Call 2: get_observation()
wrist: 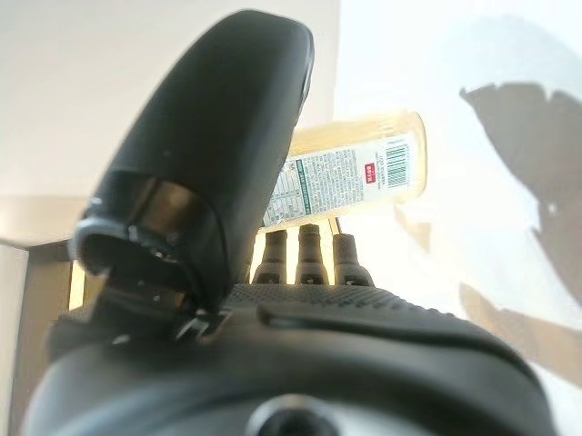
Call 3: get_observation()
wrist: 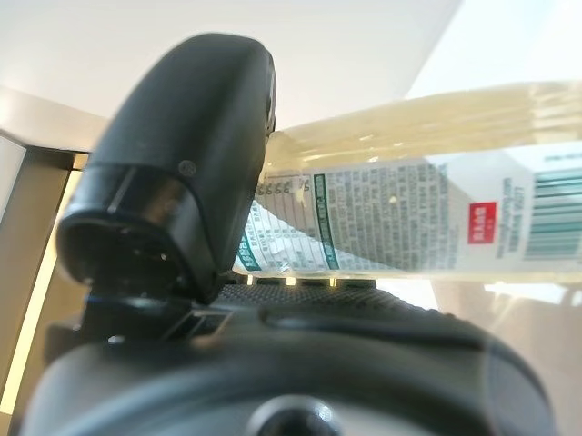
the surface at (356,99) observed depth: 328 mm
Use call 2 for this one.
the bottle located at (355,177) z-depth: 178 mm
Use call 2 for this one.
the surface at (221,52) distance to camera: 63 mm
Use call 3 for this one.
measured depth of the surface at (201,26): 265 mm
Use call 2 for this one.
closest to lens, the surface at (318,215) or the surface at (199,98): the surface at (199,98)
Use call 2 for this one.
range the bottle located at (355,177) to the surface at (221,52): 133 mm
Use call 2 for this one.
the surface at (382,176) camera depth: 179 mm
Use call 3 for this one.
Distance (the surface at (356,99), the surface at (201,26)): 187 mm
